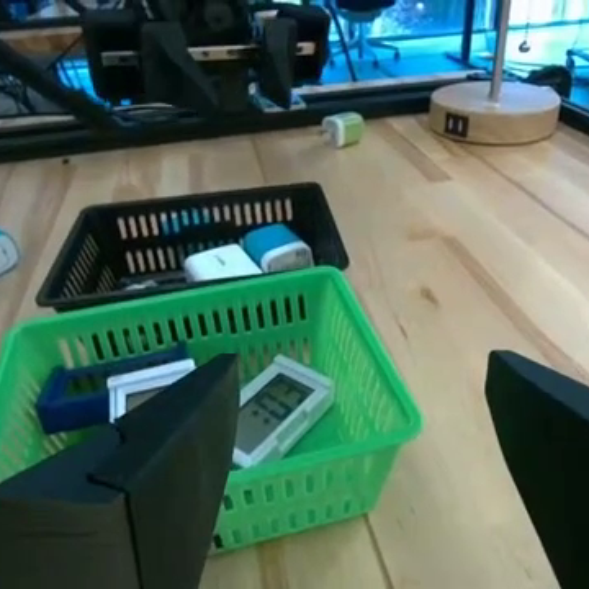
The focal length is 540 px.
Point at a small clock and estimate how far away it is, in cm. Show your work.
Location: (287, 398)
Opposite edges: (246, 384), (299, 438)
Apparent span = √((299 - 246)² + (438 - 384)²) = 76 px
True span ≈ 3.7 cm
Depth = focal length × true span / apparent span = 540 × 3.7 / 76 = 26.3 cm
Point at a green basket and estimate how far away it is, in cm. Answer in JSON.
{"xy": [287, 313], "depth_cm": 26.8}
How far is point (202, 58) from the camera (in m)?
0.41
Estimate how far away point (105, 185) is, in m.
0.51
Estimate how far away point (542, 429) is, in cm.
8.5
